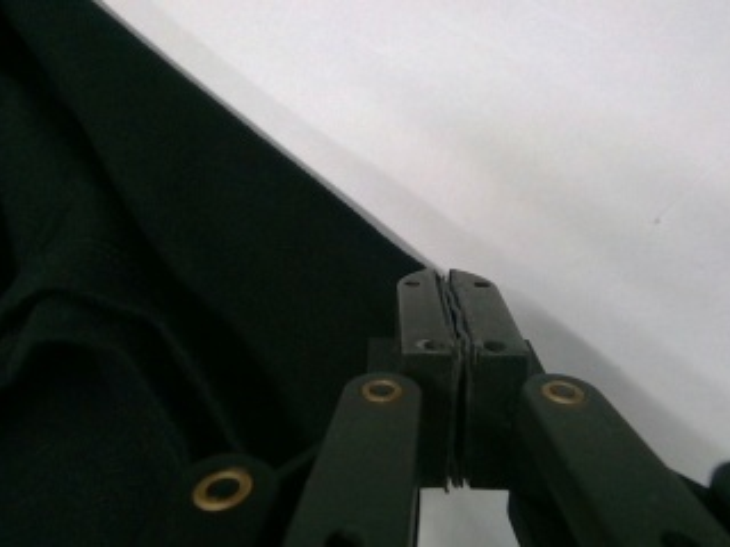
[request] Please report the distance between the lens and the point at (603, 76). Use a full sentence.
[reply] The range from the camera to the point at (603, 76) is 6 in.
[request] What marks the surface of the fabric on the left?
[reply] It has soft folds and creases.
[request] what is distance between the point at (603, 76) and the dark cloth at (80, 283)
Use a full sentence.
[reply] In the real scene, the point at (603, 76) and the dark cloth at (80, 283) are separated by 6 in, point to point.
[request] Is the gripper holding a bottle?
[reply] No, it isn't.
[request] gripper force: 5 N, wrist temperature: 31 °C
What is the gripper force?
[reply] 5 N
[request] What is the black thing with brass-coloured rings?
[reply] It is the robot's gripper.
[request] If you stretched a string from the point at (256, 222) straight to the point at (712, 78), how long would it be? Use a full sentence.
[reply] The point at (712, 78) lies at a distance from the point at (256, 222) of about 5 in.
